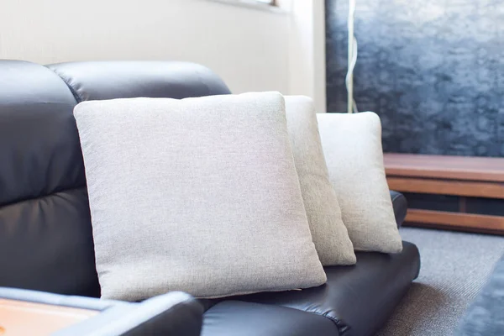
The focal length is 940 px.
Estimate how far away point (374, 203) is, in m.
2.108
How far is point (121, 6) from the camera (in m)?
2.439
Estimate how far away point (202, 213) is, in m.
1.735
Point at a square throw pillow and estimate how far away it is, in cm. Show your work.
Position in the image: (195, 196)
Edges: (81, 143), (323, 271)
Span in the image = √((323 − 81)² + (271 − 143)²) = 274 px
True span ≈ 51.0 cm
Distance = focal length × true span / span in the image = 940 × 51.0 / 274 = 175.0 cm
